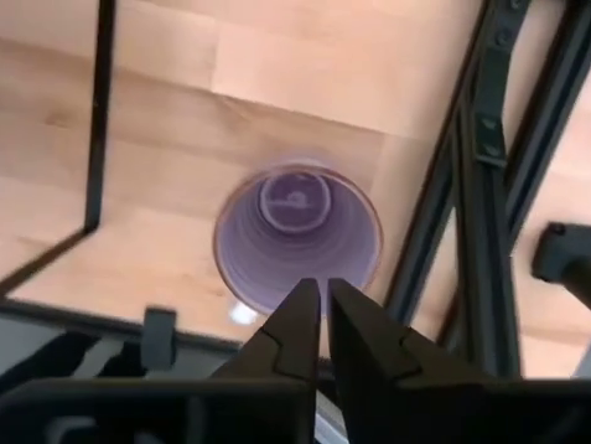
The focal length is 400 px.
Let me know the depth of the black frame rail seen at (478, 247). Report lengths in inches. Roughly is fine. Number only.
8

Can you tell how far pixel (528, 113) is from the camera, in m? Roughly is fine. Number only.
0.28

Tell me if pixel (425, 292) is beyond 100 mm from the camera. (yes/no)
yes

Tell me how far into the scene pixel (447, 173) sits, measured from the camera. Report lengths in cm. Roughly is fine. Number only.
28

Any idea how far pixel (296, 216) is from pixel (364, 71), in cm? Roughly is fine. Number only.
11

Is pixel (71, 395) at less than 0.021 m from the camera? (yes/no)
no

